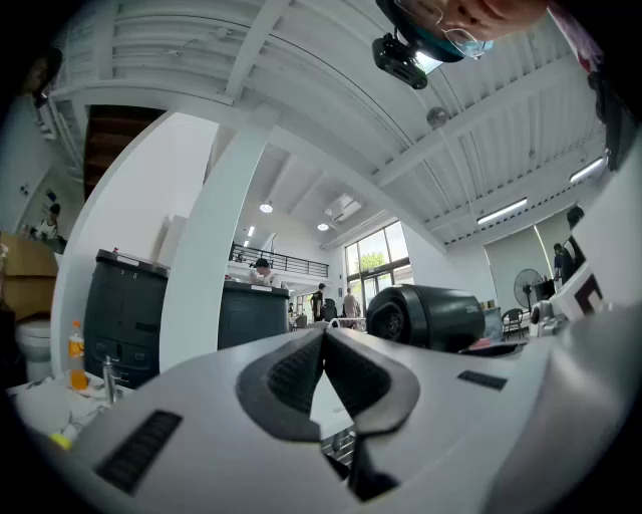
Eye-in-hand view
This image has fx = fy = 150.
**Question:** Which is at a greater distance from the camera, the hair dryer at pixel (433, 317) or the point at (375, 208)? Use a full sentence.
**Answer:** In terms of distance to the camera, between the hair dryer at pixel (433, 317) and the point at (375, 208) the larger belongs to the point at (375, 208).

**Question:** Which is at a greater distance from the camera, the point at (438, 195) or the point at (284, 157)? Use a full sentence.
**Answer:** In terms of distance to the camera, between the point at (438, 195) and the point at (284, 157) the larger belongs to the point at (284, 157).

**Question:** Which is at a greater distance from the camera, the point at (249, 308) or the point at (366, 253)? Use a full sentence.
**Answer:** In terms of distance to the camera, between the point at (249, 308) and the point at (366, 253) the larger belongs to the point at (366, 253).

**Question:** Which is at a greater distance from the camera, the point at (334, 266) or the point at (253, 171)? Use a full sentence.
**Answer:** In terms of distance to the camera, between the point at (334, 266) and the point at (253, 171) the larger belongs to the point at (334, 266).

